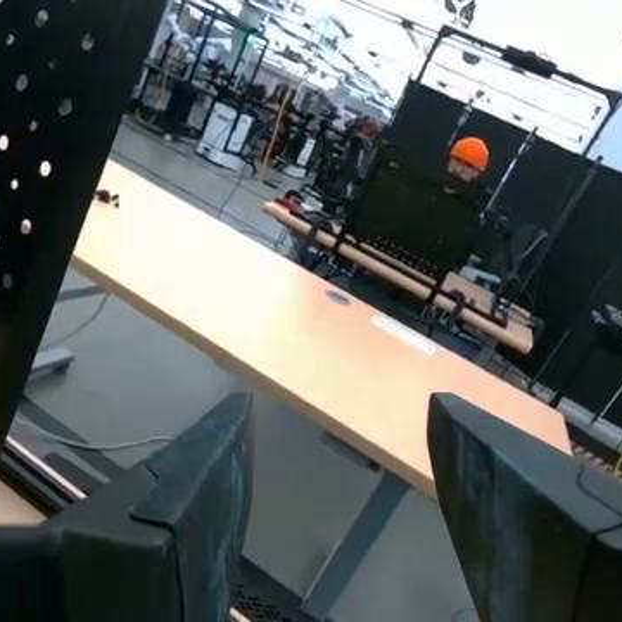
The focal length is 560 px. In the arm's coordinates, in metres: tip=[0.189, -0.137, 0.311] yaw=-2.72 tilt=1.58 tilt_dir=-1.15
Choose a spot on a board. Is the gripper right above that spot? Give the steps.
Board: at (23, 147)
Going straight down, the gripper lands: below the image
Offset right in the image ≈ -0.123 m
Offset up in the image ≈ 0.131 m
Image right, in the arm's axes = (cos(yaw), sin(yaw)) = (cos(-2.72), sin(-2.72)) = (-0.912, -0.409)
Image up, in the arm's axes = (-sin(yaw), cos(yaw)) = (0.409, -0.912)
Move = offset right * image right + offset up * image up = -0.123 * (-0.912, -0.409) + 0.131 * (0.409, -0.912) = (0.166, -0.069) m
Goal = tip + move = (0.189, -0.137) + (0.166, -0.069) = (0.355, -0.206) m
Distance to move = sqrt(0.166^2 + (-0.069)^2) = 0.180 m
Lined up (within 0.02 m)? 0.180 >= 0.02, so no
